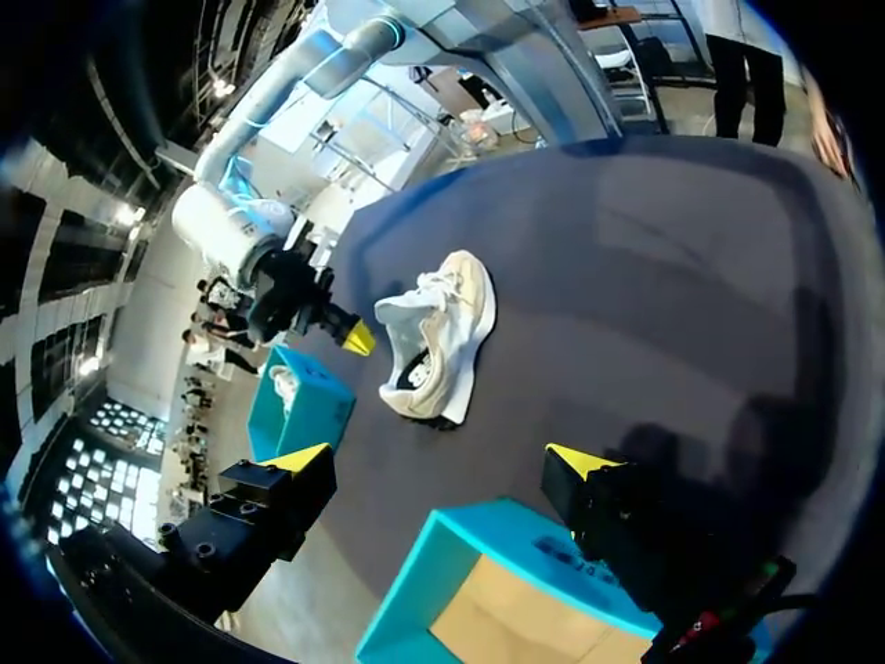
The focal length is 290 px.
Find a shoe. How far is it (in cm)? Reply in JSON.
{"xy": [440, 339], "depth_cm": 38.5}
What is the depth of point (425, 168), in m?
2.743
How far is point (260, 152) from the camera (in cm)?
394.4
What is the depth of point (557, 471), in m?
0.089
